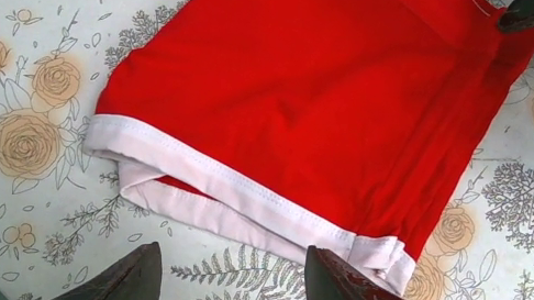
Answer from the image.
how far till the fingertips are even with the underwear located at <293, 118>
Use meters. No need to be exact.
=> Roughly 0.13 meters ahead of the tips.
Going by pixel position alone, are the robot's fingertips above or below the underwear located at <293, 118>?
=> The robot's fingertips appear below the underwear located at <293, 118> in the shot.
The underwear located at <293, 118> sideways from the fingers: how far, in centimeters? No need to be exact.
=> I'd say 4 centimeters to the right.
